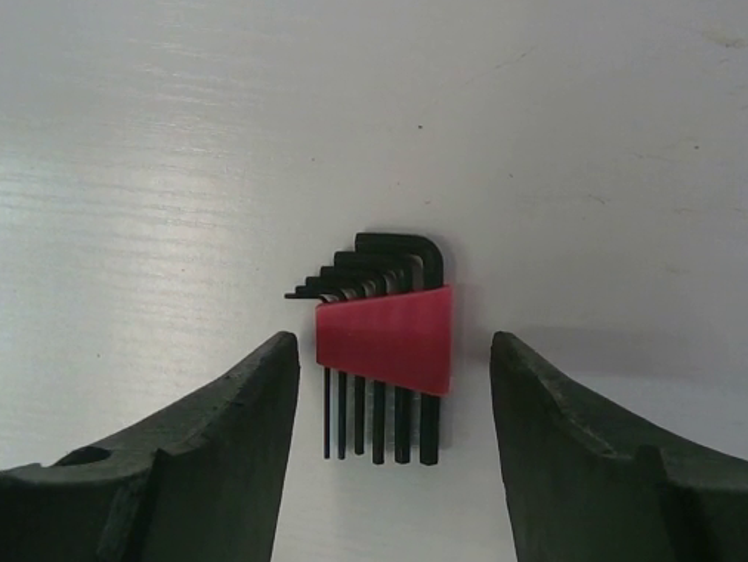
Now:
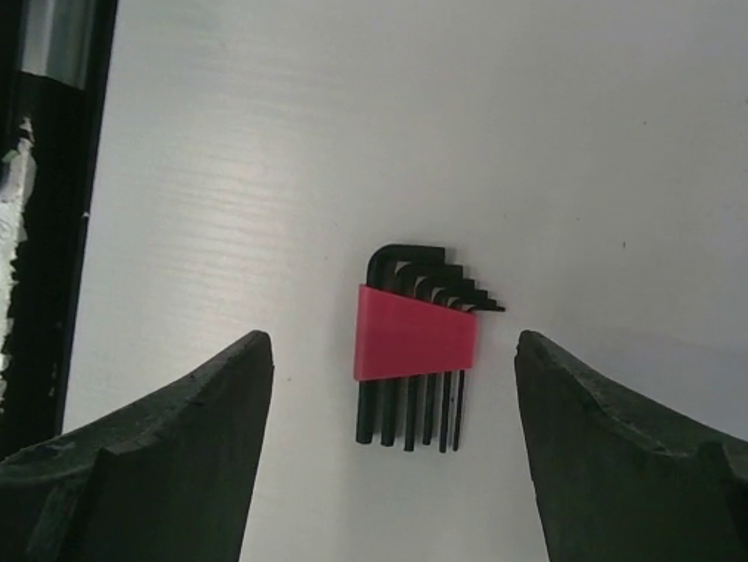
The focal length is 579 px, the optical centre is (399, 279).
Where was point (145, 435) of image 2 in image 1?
on the gripper
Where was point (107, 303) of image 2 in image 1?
out of view
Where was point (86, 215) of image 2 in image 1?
out of view
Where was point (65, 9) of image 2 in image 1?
out of view
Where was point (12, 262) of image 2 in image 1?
out of view
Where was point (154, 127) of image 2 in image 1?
out of view
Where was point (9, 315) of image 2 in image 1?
out of view
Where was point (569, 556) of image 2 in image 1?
on the gripper
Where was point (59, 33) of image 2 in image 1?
out of view
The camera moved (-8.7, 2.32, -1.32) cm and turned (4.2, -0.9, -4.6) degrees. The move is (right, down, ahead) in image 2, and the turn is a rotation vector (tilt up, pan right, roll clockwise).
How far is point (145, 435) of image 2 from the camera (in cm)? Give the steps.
Same point in image 1: it moves with the camera, so can't triangulate
Depth by eye ~ 8.2 cm
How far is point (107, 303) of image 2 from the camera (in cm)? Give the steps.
Same point in image 1: out of view, so can't triangulate
Depth by eye ~ 18.6 cm
